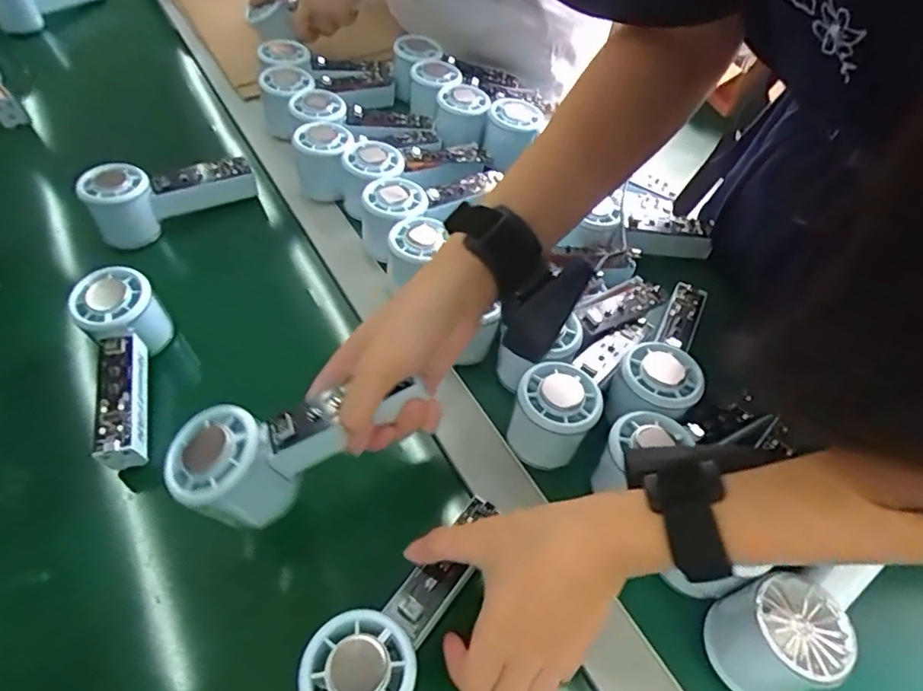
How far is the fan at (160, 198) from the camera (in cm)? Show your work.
Edges: (78, 198), (257, 189)
Real span ≈ 17.4 cm
Span in the image = √((257 − 78)² + (198 − 189)²) = 179 px
Focal length ≈ 570 px
Distance from the camera = focal length × real span / span in the image = 570 × 17.4 / 179 = 55.4 cm
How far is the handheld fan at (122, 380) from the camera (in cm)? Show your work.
Edges: (111, 266), (144, 465)
Real span ≈ 15.4 cm
Span in the image = √((144 − 111)² + (465 − 266)²) = 202 px
Distance from the camera = focal length × real span / span in the image = 570 × 15.4 / 202 = 43.5 cm
